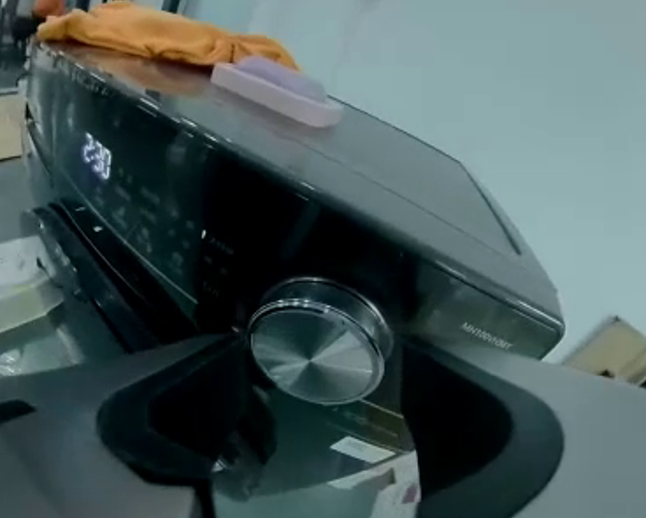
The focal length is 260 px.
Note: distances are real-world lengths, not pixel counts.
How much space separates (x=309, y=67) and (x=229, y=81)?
2.377ft

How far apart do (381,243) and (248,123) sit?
0.109 metres

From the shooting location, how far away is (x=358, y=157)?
0.144 metres

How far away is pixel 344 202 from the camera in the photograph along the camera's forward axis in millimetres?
104

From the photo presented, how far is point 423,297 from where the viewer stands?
0.358 ft

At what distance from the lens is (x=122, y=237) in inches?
6.20

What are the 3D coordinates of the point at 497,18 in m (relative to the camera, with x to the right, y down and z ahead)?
(0.506, -0.647, 0.470)

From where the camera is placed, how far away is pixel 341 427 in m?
0.175

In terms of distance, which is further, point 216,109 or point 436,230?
point 216,109

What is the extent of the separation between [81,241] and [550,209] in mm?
1049

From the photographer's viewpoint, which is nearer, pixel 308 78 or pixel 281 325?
pixel 281 325

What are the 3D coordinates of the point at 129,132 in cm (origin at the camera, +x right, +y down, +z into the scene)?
(-11.3, -6.8, 12.0)

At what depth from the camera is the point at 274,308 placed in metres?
0.112

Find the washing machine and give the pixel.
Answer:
(341, 188)

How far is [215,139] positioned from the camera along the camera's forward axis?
107 mm

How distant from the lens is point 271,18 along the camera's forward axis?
68.5 centimetres

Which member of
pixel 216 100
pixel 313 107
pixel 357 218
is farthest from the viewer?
pixel 313 107

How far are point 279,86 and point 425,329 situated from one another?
0.207 m

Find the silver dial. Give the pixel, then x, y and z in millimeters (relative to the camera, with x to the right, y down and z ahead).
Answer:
(318,343), at (-2, 36, 113)
